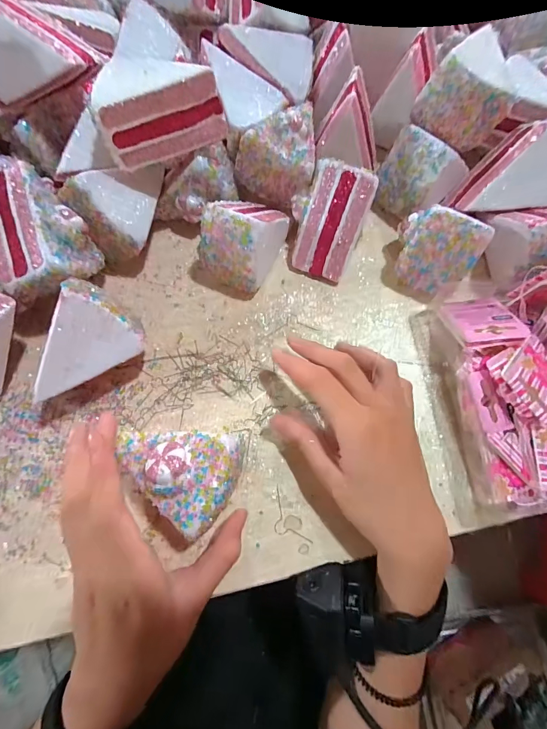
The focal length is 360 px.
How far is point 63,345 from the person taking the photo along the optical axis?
0.782 feet

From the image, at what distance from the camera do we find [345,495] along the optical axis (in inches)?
9.05

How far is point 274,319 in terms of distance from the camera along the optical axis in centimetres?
30.9

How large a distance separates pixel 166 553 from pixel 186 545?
15mm

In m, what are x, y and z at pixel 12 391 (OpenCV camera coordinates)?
(-0.211, 0.022, 0.288)

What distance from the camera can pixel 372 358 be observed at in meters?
0.265

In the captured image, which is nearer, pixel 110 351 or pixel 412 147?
pixel 110 351

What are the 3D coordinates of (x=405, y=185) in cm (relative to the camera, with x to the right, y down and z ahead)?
(11.6, -15.7, 31.2)

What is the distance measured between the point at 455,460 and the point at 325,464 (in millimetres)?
109

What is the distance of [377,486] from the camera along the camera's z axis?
221 mm

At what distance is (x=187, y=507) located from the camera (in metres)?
0.213

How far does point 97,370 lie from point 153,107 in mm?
187

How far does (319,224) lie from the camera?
0.984ft

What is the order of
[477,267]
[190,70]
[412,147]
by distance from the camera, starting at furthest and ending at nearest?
[477,267], [412,147], [190,70]

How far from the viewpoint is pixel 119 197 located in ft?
0.931

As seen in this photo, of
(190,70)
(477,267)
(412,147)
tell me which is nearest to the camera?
(190,70)

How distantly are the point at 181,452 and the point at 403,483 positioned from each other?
0.139 meters

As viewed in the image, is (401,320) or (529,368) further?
(401,320)

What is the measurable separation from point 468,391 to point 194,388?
0.690ft

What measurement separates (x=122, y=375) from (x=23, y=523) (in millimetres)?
125

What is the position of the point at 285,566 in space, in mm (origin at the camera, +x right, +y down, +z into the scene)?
(9, 141, 248)

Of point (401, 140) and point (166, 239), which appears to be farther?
point (166, 239)

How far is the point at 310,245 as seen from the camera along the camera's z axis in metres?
0.308
